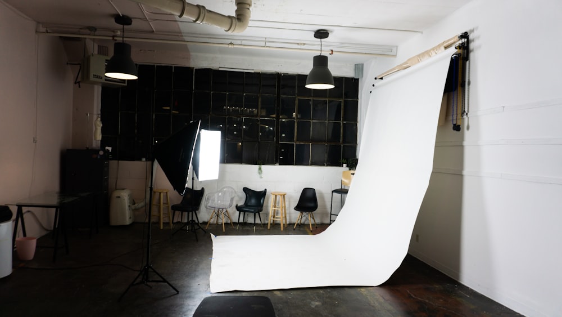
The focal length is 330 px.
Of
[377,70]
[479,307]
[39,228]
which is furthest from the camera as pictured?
[377,70]

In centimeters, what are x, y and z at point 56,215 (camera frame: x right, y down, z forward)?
(-288, 73, 421)

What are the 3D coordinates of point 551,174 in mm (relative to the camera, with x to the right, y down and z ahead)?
(2186, 132, 2654)

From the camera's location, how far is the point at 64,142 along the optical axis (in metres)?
5.50

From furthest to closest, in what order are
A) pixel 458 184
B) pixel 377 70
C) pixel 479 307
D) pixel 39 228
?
pixel 377 70
pixel 39 228
pixel 458 184
pixel 479 307

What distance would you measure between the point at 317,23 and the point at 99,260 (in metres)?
4.04

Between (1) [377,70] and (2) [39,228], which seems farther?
(1) [377,70]

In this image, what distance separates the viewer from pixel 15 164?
4.24 m

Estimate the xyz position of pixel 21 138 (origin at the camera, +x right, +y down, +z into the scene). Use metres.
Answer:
(-3.45, -0.27, 4.36)

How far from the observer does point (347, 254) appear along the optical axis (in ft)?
14.1

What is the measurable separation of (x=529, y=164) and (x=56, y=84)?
628 cm

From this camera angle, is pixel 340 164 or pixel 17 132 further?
pixel 340 164

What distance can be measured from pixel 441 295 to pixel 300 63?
4574mm

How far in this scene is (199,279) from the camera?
3.46 m

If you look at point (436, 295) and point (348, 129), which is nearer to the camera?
point (436, 295)

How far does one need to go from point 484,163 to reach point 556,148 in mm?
705

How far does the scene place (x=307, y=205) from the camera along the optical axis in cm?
591

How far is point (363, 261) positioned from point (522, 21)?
2.90 m

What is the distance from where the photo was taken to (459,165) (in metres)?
3.67

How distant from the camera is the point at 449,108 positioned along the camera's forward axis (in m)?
3.88

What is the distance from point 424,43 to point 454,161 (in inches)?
68.0

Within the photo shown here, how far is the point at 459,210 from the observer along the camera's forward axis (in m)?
3.63

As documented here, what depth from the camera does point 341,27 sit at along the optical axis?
14.6 feet
